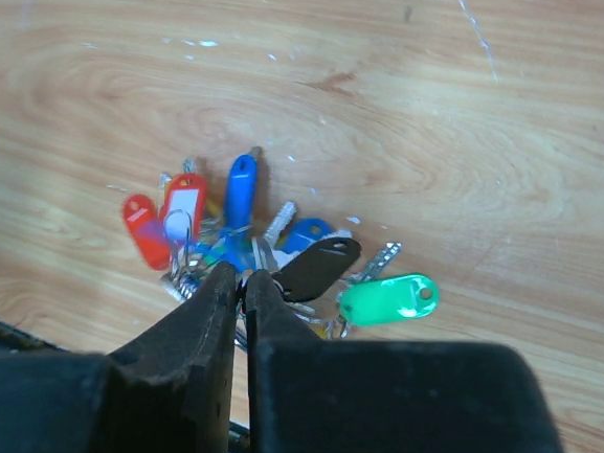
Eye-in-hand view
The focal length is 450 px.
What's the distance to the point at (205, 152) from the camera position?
That's 25.1 centimetres.
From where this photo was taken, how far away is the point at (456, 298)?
I'd estimate 23.0 centimetres.
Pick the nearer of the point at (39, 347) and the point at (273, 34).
The point at (273, 34) is nearer.
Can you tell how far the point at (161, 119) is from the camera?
Maybe 25.5 centimetres.
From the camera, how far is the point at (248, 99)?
24.2 centimetres.
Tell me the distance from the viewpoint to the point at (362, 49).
Its depth is about 22.6 centimetres.
